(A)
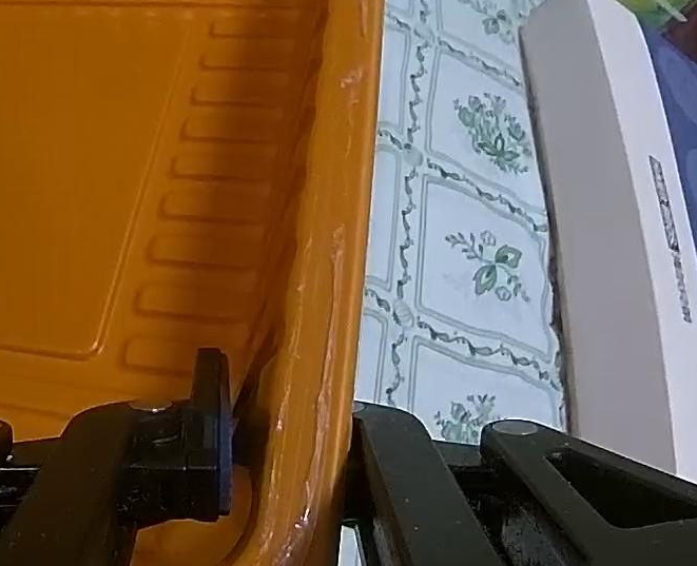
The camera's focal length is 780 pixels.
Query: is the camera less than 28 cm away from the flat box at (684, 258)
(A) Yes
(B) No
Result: B
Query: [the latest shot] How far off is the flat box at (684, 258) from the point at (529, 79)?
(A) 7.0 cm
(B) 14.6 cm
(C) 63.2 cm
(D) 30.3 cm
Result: B
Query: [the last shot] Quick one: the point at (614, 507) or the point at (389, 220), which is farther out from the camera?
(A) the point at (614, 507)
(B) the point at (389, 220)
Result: B
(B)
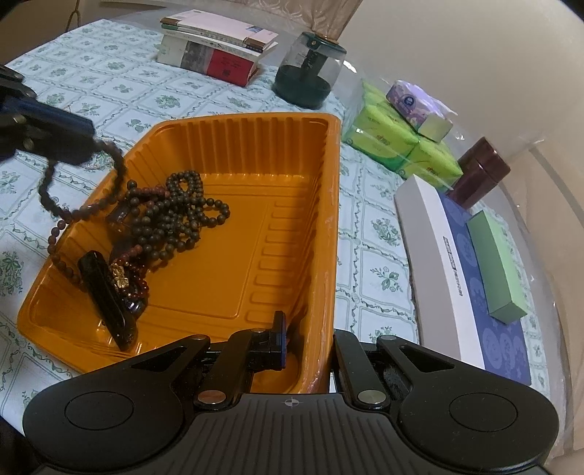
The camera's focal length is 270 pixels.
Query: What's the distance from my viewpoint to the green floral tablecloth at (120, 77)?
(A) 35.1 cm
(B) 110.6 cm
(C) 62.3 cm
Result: A
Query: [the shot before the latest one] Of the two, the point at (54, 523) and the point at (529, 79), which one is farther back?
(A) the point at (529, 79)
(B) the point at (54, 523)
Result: A
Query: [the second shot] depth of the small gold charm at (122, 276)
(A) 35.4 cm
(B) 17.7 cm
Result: B
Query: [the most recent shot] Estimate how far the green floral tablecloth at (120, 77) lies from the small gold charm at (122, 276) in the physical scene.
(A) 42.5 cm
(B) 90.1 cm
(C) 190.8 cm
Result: A
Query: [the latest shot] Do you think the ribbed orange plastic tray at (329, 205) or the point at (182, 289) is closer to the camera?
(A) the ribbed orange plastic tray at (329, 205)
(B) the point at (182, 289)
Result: A
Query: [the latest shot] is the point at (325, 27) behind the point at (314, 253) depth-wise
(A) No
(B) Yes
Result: B
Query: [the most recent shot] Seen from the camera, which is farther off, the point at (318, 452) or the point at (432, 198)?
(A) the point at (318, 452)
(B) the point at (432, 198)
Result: B
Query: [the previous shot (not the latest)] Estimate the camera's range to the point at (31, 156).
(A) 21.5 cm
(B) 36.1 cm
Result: A
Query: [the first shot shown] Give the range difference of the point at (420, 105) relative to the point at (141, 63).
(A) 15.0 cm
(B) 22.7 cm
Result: A
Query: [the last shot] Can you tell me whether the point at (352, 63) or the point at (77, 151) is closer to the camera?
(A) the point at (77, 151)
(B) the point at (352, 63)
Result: A
